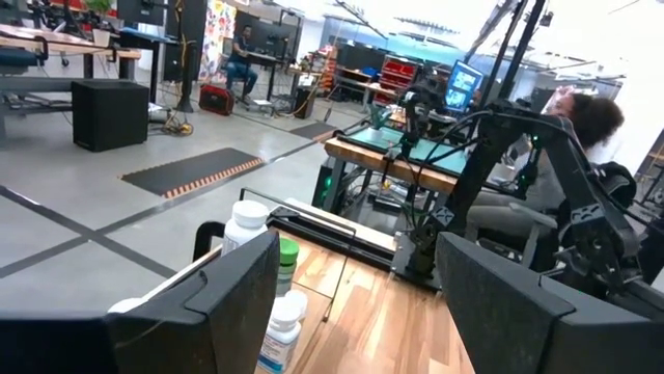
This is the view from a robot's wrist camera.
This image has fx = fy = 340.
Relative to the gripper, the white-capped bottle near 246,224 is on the left.
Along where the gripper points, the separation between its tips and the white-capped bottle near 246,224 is 34.9 cm.
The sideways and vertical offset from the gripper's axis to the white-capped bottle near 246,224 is 14.0 cm to the left and 16.1 cm down.
